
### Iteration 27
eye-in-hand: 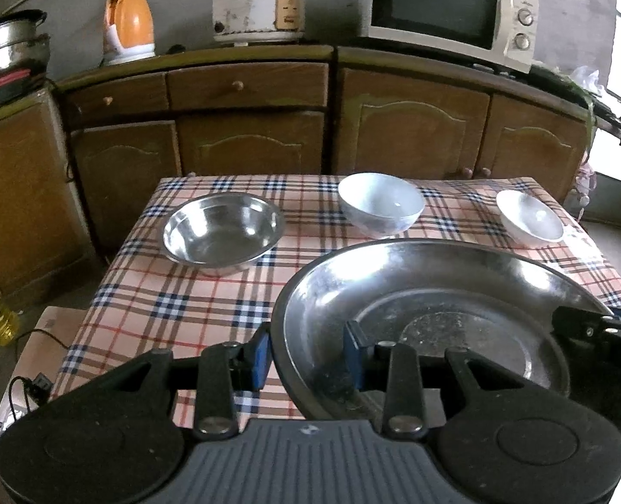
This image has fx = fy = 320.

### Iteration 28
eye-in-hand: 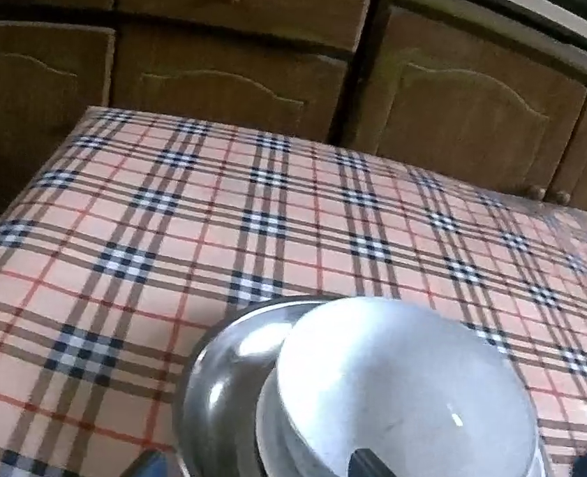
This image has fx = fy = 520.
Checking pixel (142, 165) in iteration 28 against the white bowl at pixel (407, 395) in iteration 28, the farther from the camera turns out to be pixel (142, 165) in iteration 28.
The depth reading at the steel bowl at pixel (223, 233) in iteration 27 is 44.9 centimeters.
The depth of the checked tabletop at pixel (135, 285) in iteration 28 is 35.4 centimeters.
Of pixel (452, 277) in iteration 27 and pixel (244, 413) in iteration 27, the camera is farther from pixel (244, 413) in iteration 27.
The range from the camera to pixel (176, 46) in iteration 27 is 73.9 centimeters.
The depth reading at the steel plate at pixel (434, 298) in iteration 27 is 19.9 centimeters.
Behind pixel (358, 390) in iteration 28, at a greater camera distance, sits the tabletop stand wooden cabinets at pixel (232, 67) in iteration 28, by 52.8 centimeters.
